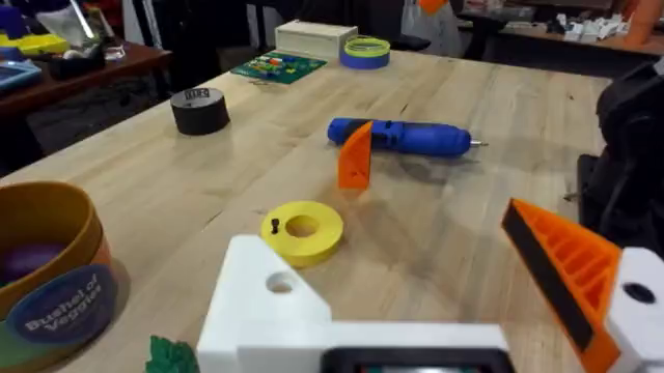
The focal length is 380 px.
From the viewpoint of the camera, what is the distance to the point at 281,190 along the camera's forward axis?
49.2cm

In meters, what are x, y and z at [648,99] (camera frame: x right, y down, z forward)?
(0.281, -0.080, 0.332)

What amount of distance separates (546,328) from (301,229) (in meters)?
0.25

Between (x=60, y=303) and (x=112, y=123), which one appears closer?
(x=60, y=303)

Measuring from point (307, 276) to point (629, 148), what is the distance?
328mm

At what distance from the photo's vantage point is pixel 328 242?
389mm

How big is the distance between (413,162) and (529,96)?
35.3 centimetres

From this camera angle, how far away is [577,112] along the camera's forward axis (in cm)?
67.0

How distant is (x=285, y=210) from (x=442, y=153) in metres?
0.25

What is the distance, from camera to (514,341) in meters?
0.31

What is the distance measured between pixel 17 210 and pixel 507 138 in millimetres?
626

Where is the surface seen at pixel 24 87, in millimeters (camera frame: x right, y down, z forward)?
(-882, -298, 1093)

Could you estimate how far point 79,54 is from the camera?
1.17 m

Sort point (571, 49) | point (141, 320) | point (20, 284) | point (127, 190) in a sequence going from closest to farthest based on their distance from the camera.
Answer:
point (20, 284)
point (141, 320)
point (127, 190)
point (571, 49)

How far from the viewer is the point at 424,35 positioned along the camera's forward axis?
1510 mm

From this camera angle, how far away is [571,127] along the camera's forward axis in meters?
0.62

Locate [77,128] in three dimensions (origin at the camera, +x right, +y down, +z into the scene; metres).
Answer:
(-1.835, -0.447, 2.751)

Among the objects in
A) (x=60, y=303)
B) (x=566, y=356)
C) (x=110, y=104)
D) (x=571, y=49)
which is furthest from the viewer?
(x=110, y=104)

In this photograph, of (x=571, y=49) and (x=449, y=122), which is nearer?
(x=449, y=122)

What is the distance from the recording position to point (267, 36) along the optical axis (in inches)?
121.07

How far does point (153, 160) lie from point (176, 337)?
0.32m

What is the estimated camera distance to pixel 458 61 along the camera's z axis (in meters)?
0.90

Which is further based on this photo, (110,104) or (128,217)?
(110,104)
